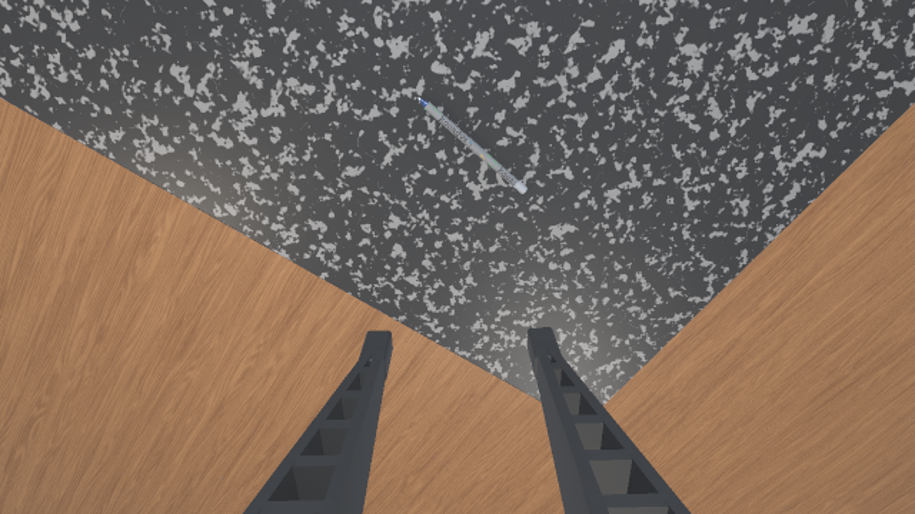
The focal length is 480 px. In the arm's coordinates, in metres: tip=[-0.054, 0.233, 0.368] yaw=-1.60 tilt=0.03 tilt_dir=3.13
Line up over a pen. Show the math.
Pen: pixel (473, 146)
Going straight down, the gripper lands at: (456, 162)
Offset right in the image ≈ 0.016 m
Offset up in the image ≈ 0.014 m
Image right, in the arm's axes = (cos(yaw), sin(yaw)) = (cos(-1.60), sin(-1.60)) = (-0.029, -1.000)
Image up, in the arm's axes = (-sin(yaw), cos(yaw)) = (1.000, -0.029)
Move = offset right × image right + offset up × image up = 0.016 × (-0.029, -1.000) + 0.014 × (1.000, -0.029) = (0.014, -0.016) m
Target = tip + move = (-0.054, 0.233) + (0.014, -0.016) = (-0.040, 0.217) m
Distance to move = √(0.014² + (-0.016)²) = 0.021 m
Lined up before moving (within 0.02 m)? 0.021 ≥ 0.02, so no
